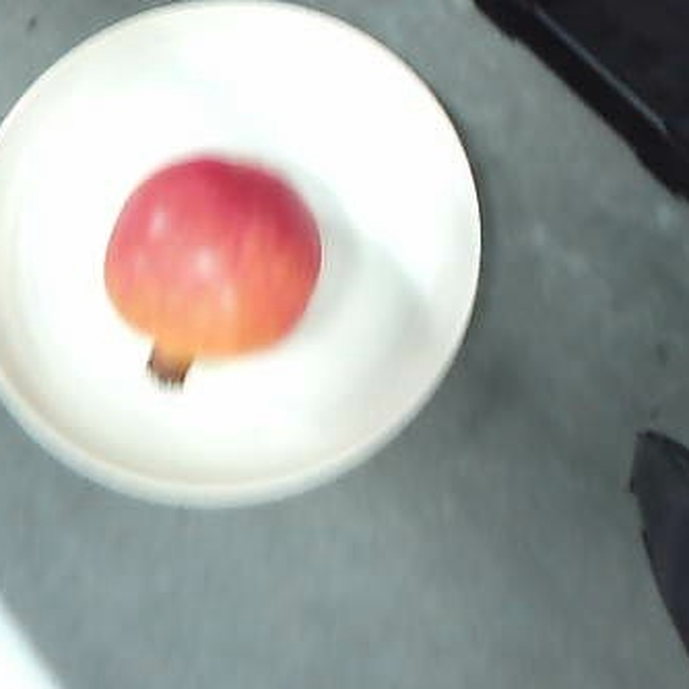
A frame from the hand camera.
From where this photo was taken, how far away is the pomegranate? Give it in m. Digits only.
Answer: 0.307
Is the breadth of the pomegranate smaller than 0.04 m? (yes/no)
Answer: No
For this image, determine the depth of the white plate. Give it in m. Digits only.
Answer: 0.383
